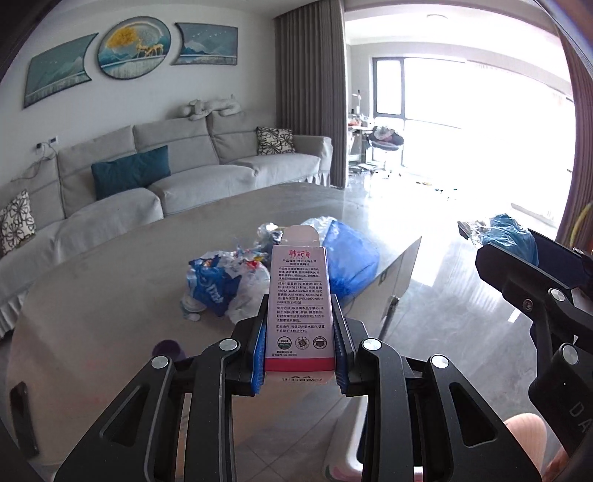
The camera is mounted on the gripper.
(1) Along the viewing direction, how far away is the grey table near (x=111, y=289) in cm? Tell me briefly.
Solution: Somewhere near 36.8 cm.
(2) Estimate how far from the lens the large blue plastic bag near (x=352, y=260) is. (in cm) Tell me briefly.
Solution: Looks like 39.2 cm.
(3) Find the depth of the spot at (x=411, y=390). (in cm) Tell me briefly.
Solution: Maybe 6.2 cm.
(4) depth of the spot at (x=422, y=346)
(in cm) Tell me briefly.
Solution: That's 69.6 cm.
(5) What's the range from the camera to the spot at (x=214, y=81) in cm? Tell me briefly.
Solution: Close to 177.1 cm.
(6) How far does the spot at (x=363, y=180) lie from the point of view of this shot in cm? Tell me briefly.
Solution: Around 288.0 cm.
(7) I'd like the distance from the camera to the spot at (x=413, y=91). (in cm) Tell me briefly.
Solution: It's about 276.3 cm away.
